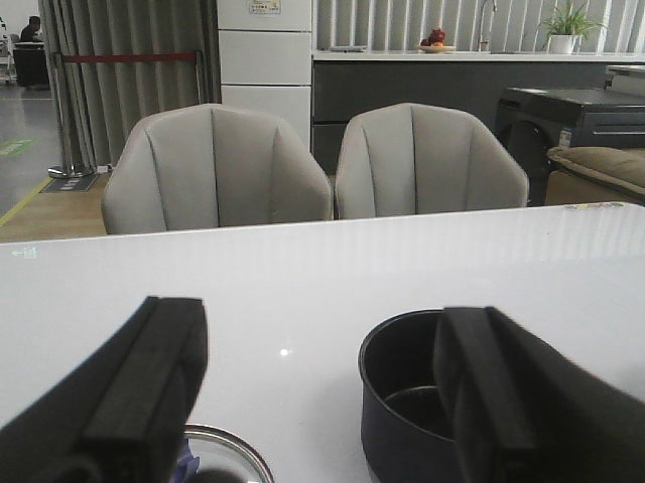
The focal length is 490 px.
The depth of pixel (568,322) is 61.8 centimeters.
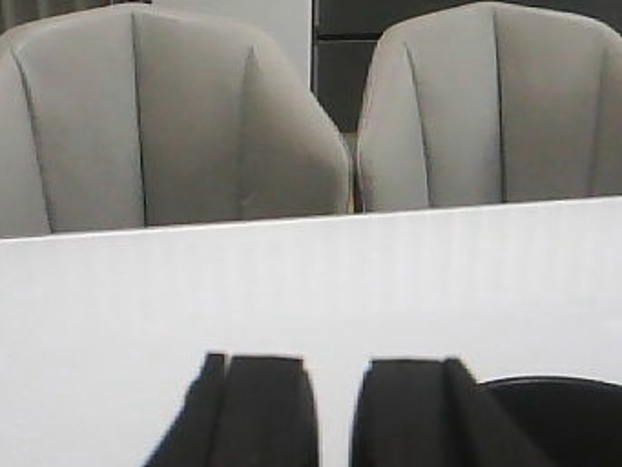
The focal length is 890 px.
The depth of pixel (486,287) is 77.1 centimeters.
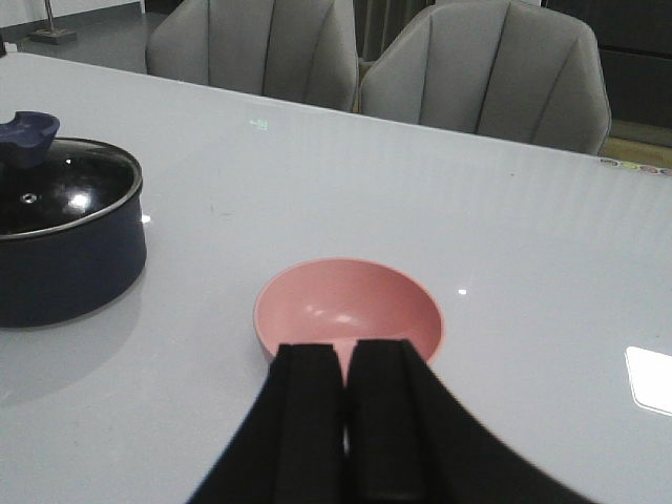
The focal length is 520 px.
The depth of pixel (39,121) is 41.9 centimeters.
